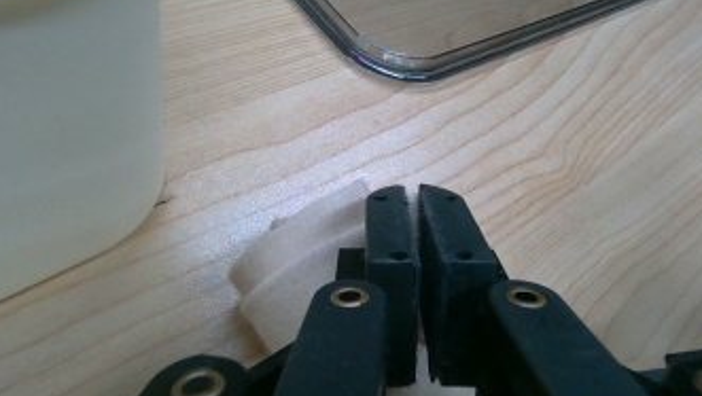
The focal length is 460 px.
### When you look at this photo, can you tell me which of the two, the point at column 563, row 354 or the point at column 238, row 75, is positioned farther away from the camera that took it?
point at column 238, row 75

### When you look at this photo, can you tell me which of the two, the point at column 406, row 162 or the point at column 32, row 339, is positioned farther away from the camera that took it?
point at column 406, row 162

### Give me the depth of the point at column 281, row 111. (Unit: centimeters) Digits only.
15.2

### At what distance from the camera does the point at column 172, row 24 appear? (Unit: centimeters) Digits only.
16.1

### Looking at this photo, what's the depth of the point at column 317, row 73? (Unit: centimeters) Digits only.
16.6

### What's the length of the vector from the point at column 238, row 75 to the point at column 406, row 162? (Unit: centimeters) Digits only.
6.3

